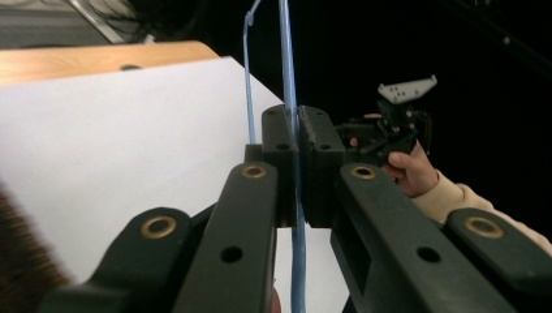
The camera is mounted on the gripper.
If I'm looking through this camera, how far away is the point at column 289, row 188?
Maybe 0.091 m.

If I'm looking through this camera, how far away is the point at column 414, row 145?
Maybe 0.391 m.

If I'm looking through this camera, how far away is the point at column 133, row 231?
Maybe 0.060 m.

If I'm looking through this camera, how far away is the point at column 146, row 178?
Maybe 0.359 m.

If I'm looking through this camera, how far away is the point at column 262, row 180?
Maybe 0.075 m.

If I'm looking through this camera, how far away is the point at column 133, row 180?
Maybe 0.347 m.

